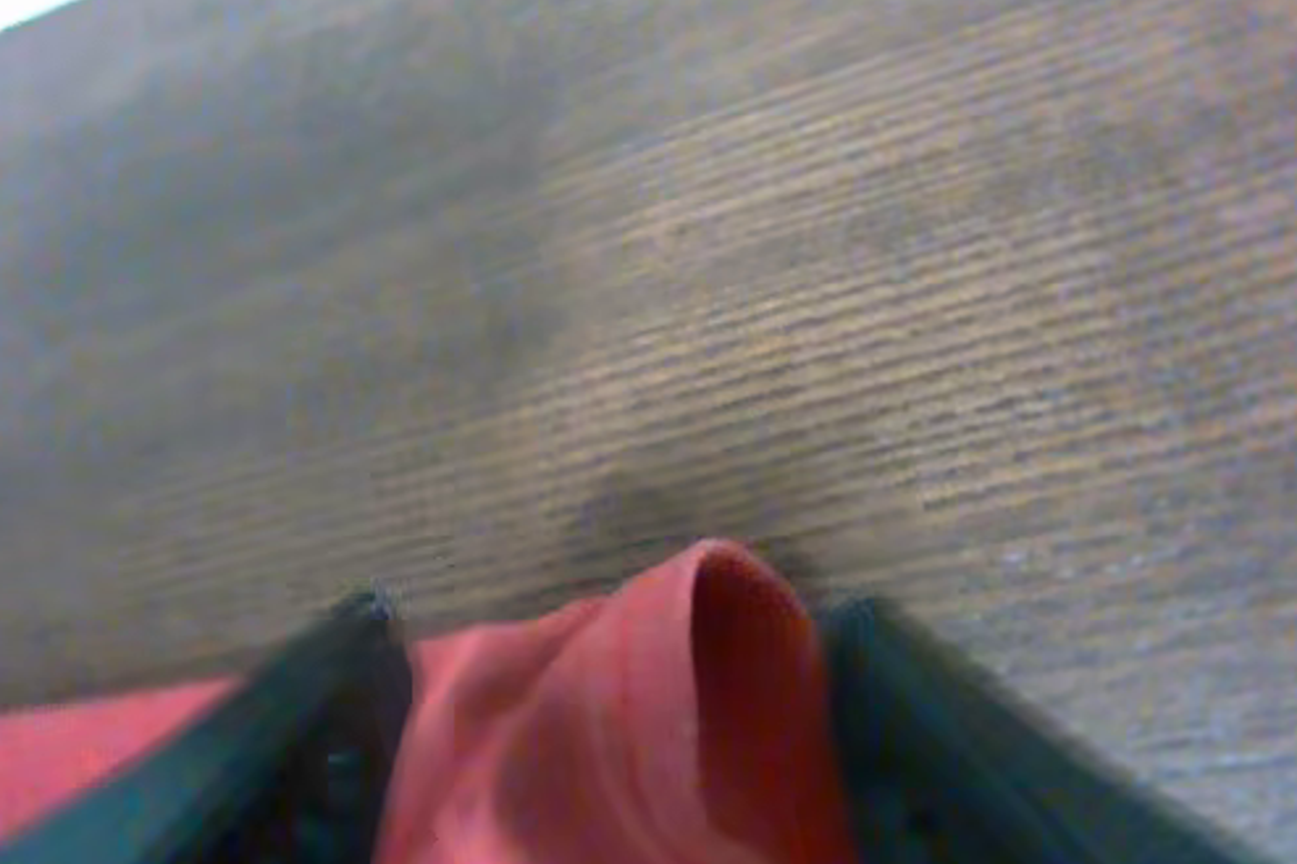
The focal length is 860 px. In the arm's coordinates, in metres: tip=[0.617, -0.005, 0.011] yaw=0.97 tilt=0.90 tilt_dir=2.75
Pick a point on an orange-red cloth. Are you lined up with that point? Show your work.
Orange-red cloth: at (636, 691)
Spot straight below the gripper: (612, 729)
Gap right in the image ~ 0.003 m
Gap up in the image ~ 0.004 m
Image right, in the arm's axes = (cos(yaw), sin(yaw)) = (cos(0.97), sin(0.97)) = (0.565, 0.825)
Image up, in the arm's axes = (-sin(yaw), cos(yaw)) = (-0.825, 0.565)
Move = gap right * image right + gap up * image up = 0.003 * (0.565, 0.825) + 0.004 * (-0.825, 0.565) = (-0.002, 0.005) m
Goal = tip + move = (0.617, -0.005) + (-0.002, 0.005) = (0.615, 0.000) m
Length of the move = sqrt((-0.002)**2 + 0.005**2) = 0.005 m
Lined up (within 0.02 m)? 0.005 < 0.02, so yes
